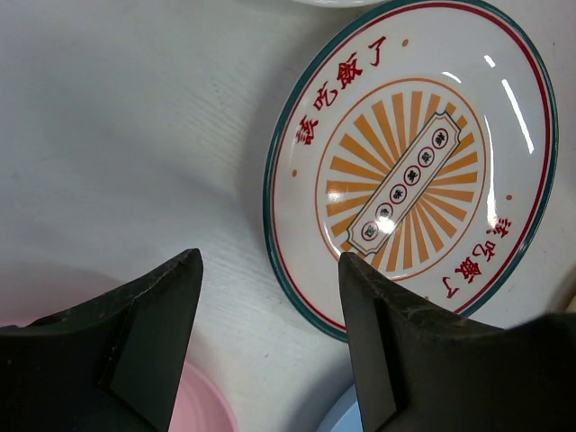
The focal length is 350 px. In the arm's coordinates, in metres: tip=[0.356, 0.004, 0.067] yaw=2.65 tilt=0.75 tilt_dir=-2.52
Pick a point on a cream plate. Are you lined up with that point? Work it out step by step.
Cream plate: at (412, 153)
Where the gripper would land, going straight down: (239, 232)
Error right in the image ≈ 0.108 m
Error up in the image ≈ 0.040 m
Image right, in the arm's axes = (cos(yaw), sin(yaw)) = (cos(2.65), sin(2.65)) = (-0.882, 0.472)
Image up, in the arm's axes = (-sin(yaw), cos(yaw)) = (-0.472, -0.882)
Move = error right · image right + error up · image up = 0.108 · (-0.882, 0.472) + 0.040 · (-0.472, -0.882) = (-0.114, 0.016) m
Target = tip + move = (0.356, 0.004) + (-0.114, 0.016) = (0.242, 0.020) m
Length of the move = √((-0.114)² + 0.016²) = 0.115 m
Lined up (within 0.02 m)? 0.115 ≥ 0.02, so no
